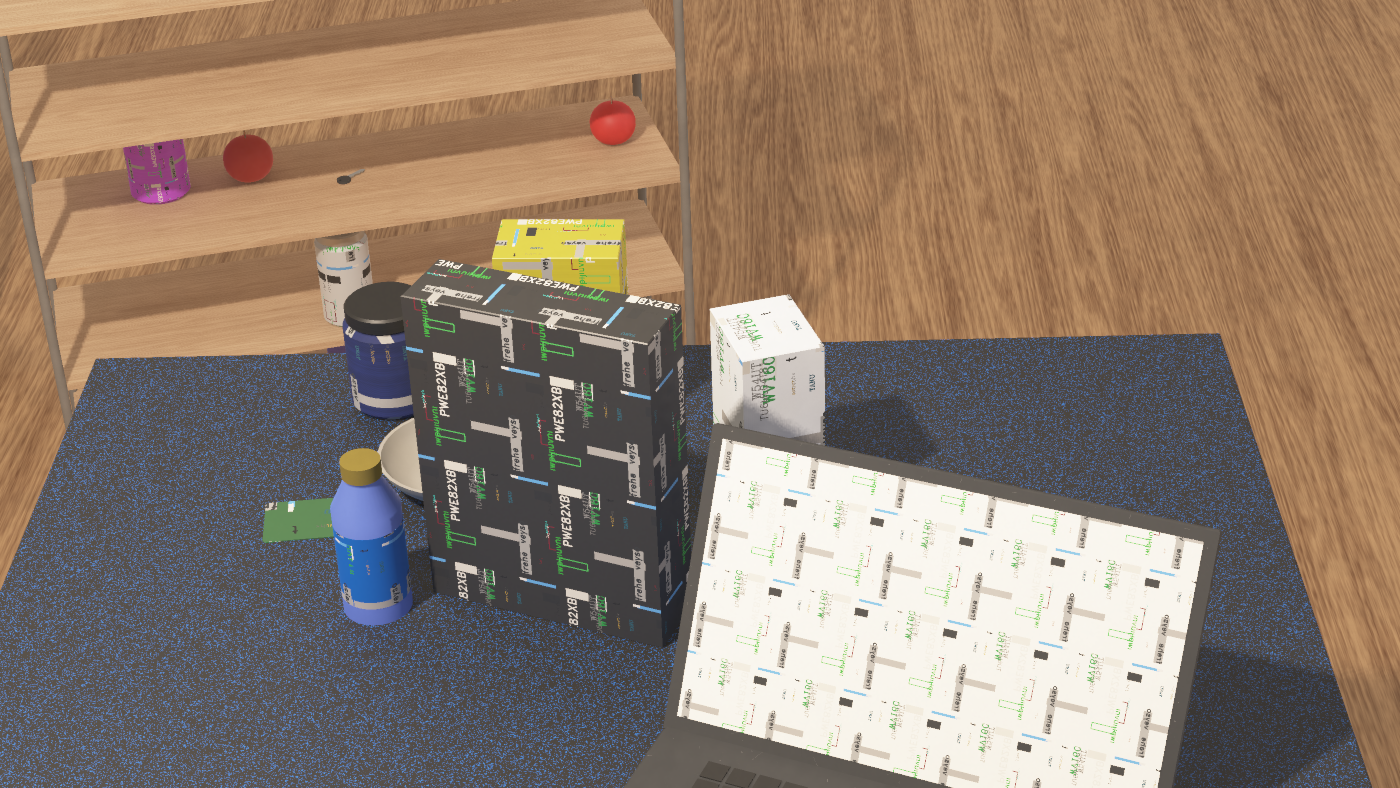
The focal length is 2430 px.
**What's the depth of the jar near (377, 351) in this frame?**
2.02 m

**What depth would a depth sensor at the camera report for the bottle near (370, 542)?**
1.78 m

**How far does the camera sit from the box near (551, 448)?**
1.73 m

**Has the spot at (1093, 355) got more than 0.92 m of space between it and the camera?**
yes

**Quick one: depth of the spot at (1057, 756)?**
1.59 m

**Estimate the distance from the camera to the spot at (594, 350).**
1.67 m

